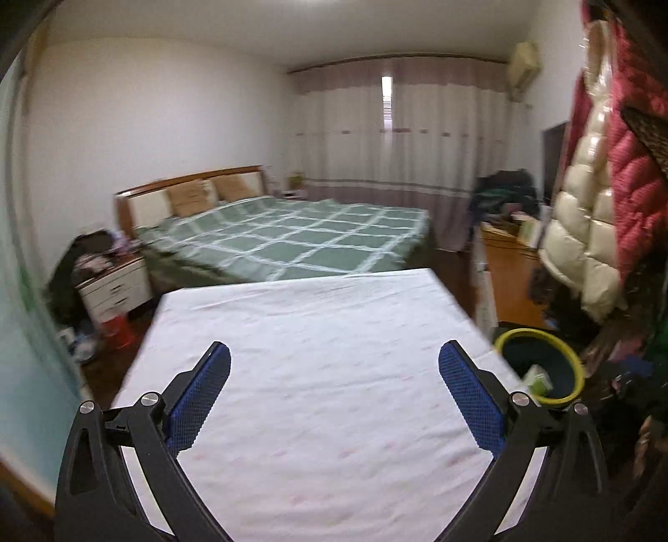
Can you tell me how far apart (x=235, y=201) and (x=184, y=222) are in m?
0.67

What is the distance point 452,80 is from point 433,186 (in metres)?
1.44

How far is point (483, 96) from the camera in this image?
2.08m

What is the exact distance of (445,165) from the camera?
2.65 meters

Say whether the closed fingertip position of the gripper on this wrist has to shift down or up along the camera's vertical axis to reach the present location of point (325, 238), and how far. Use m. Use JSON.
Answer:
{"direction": "up", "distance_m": 0.255}

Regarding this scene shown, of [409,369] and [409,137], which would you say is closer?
[409,369]

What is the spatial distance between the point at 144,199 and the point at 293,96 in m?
2.64

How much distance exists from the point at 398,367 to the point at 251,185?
3.07 meters

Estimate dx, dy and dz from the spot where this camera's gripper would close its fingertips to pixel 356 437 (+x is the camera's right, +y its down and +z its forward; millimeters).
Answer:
(29, 154, 123)

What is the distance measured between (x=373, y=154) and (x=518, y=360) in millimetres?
3077

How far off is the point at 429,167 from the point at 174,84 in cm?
305.7

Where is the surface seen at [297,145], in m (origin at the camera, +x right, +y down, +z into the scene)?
(-0.502, -1.890, 3.405)

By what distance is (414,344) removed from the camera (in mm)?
403

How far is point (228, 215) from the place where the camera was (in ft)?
7.22

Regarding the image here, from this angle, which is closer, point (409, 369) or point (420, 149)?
point (409, 369)

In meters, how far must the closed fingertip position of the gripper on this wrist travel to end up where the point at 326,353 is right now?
0.28

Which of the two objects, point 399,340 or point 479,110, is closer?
point 399,340

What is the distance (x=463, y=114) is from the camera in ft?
7.53

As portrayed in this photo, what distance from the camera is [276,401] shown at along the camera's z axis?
0.30 m

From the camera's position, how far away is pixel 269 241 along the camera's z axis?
155.1 cm

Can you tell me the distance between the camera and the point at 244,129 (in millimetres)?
2706

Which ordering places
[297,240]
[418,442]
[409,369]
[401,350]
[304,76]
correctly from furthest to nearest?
1. [304,76]
2. [297,240]
3. [401,350]
4. [409,369]
5. [418,442]

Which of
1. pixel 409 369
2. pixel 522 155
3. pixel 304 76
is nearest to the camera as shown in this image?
pixel 409 369

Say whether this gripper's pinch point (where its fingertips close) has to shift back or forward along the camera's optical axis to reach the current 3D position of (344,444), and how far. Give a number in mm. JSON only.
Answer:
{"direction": "forward", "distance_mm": 116}

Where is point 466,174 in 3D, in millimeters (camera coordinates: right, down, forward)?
(1597, -1179, 2563)

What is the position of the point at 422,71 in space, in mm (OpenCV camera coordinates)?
(1122, -2501, 2269)

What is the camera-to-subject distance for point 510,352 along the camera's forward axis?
0.47 metres
